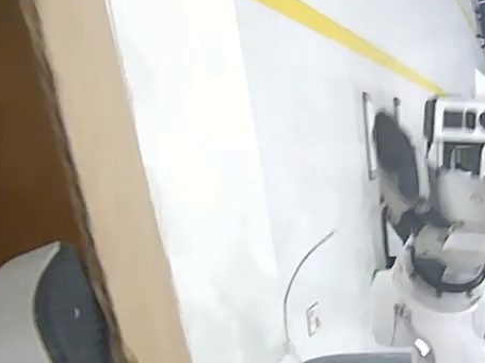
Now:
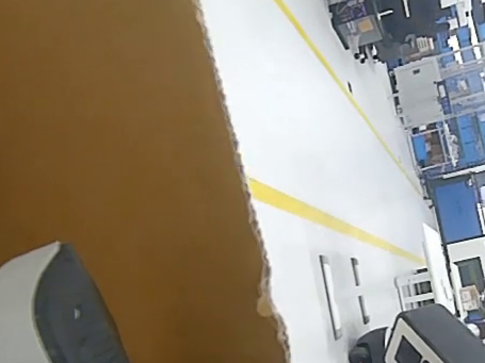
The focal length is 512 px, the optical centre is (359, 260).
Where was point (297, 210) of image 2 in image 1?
[342, 38]
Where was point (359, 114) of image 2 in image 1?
out of view
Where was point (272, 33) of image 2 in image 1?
out of view
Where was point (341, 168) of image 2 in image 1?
out of view
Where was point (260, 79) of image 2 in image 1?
out of view
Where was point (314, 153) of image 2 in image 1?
out of view
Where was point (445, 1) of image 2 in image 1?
out of view
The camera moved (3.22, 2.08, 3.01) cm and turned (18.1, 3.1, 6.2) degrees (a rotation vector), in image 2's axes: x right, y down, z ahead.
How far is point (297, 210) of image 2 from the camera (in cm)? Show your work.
Same point in image 1: (342, 38)
Lens distortion: small
Without the rotation = (342, 38) rotated by (-18.1, -3.1, -6.2) degrees = (303, 216)
Disparity in x = 303 − 297 = 6 px, too small to triangulate
Depth ≈ 276.9 cm
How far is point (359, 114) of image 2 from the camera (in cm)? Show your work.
Same point in image 1: out of view, so can't triangulate
Depth ≈ 502.3 cm
